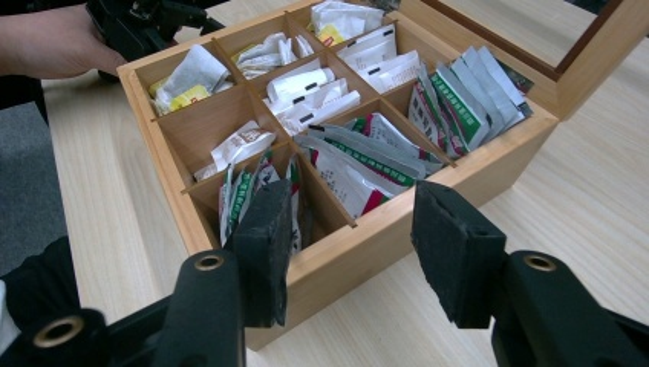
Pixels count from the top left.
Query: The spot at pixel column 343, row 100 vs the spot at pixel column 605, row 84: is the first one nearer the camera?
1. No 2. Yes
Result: 2
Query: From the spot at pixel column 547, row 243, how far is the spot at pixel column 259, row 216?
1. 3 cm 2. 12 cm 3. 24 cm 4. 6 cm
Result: 3
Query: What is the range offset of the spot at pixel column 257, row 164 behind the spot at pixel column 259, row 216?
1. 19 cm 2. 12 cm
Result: 2
